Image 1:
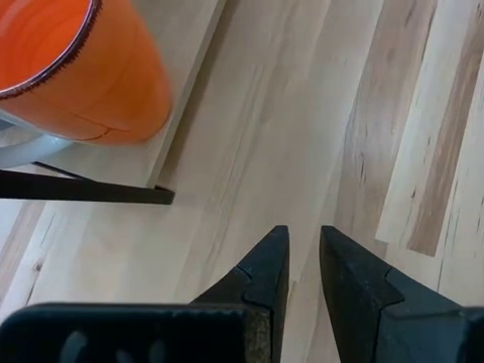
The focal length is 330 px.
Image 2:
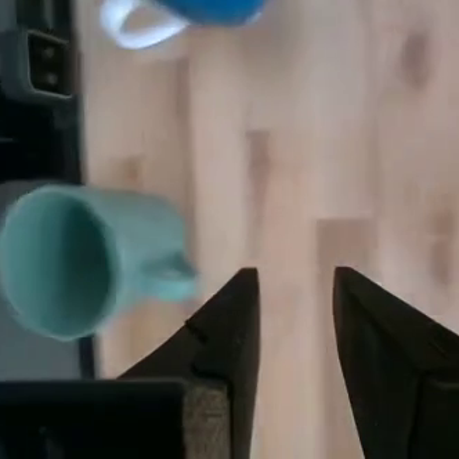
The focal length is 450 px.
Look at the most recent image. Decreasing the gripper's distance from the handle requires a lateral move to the left.
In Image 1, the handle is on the left.
